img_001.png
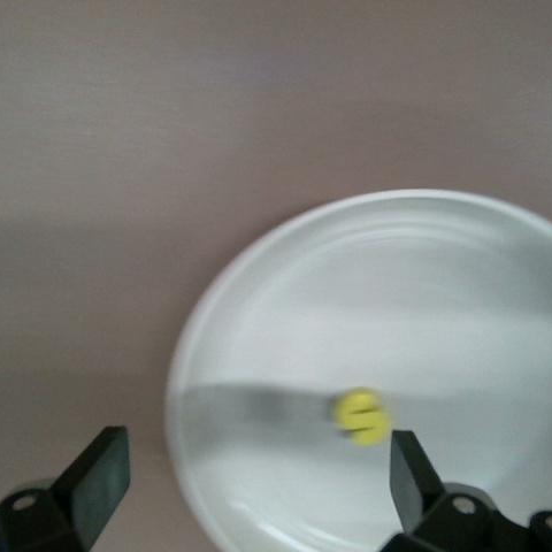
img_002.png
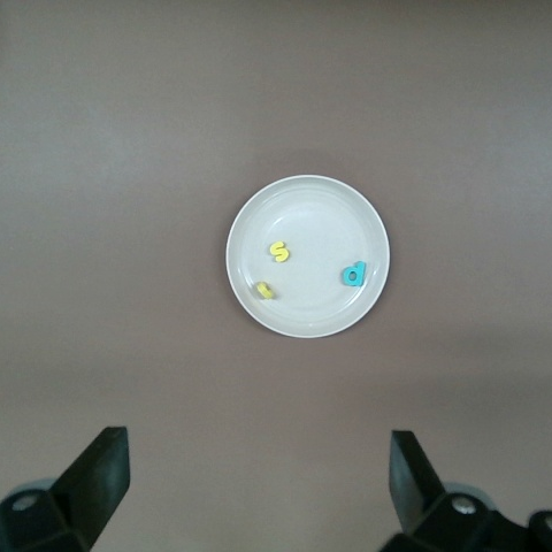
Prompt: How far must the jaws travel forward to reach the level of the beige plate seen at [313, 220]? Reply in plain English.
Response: Measured along the approach axis, the fingertips are short of the beige plate seen at [313, 220] by 402 millimeters.

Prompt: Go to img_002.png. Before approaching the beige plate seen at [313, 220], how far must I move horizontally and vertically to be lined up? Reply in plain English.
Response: To aim the arm at the beige plate seen at [313, 220], jog it 40 millimeters to the right and 85 millimeters up.

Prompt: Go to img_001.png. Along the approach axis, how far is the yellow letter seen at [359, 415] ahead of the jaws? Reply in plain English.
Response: Moving straight along its axis, the tool tip reaches the level of the yellow letter seen at [359, 415] after 35 millimeters.

